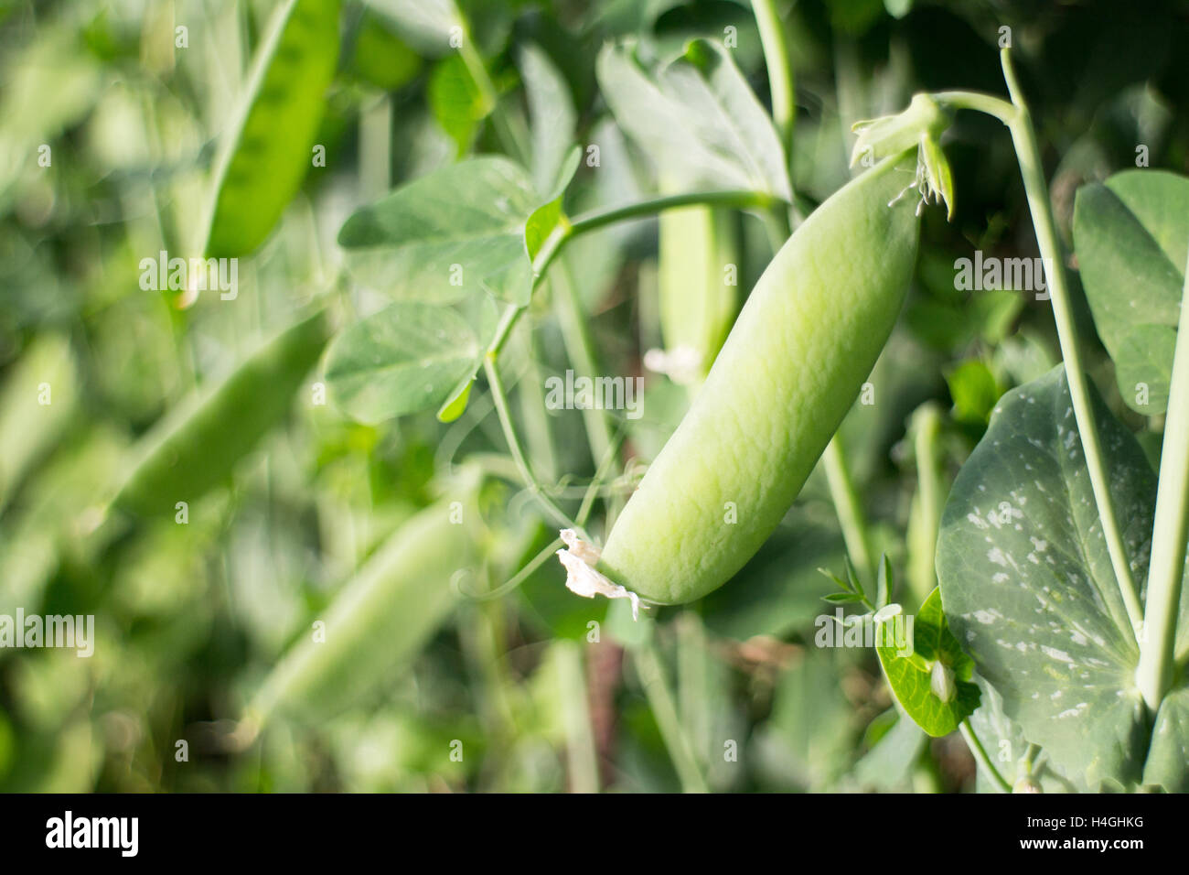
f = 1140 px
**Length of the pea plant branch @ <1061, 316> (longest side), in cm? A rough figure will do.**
8 centimeters

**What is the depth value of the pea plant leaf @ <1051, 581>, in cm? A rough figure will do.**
16 centimeters

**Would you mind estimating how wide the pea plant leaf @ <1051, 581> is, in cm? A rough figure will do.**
3 centimeters

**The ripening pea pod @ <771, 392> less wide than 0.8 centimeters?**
no

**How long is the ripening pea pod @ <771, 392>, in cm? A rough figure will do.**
7 centimeters

